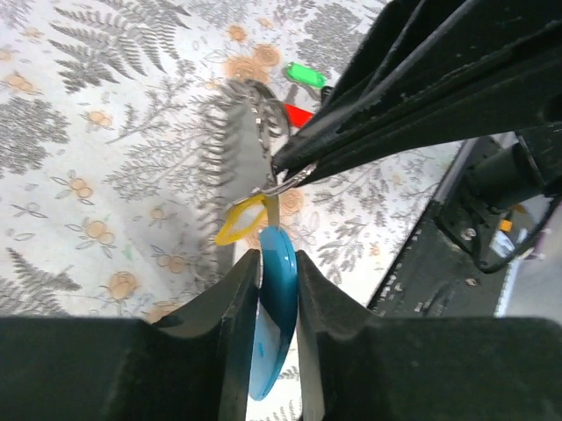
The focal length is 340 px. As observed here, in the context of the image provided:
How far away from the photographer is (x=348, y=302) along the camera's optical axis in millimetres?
90

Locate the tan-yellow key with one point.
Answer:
[241, 221]

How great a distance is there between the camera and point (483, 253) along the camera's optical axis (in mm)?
372

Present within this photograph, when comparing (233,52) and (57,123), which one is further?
(233,52)

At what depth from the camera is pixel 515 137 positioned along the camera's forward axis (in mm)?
501

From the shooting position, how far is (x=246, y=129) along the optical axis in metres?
0.32

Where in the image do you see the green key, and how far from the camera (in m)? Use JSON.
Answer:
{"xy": [305, 74], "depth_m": 0.373}

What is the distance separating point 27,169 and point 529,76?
0.28 metres

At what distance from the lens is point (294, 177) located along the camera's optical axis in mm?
115

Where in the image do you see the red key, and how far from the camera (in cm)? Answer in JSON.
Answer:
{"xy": [299, 114], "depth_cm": 34.5}

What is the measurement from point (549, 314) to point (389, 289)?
22.3 cm

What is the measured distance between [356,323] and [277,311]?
5.2 centimetres

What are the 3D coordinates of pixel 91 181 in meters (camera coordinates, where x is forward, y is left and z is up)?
(0.246, 0.139, 0.024)

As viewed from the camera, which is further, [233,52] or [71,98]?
[233,52]

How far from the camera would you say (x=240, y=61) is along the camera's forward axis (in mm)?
349

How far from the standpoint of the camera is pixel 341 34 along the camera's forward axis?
0.44 meters

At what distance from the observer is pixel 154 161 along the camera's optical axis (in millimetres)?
271

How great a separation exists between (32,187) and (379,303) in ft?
0.93

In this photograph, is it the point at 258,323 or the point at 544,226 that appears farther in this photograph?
the point at 544,226

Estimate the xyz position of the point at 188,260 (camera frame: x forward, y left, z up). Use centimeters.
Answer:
(25.2, 7.0, -3.4)
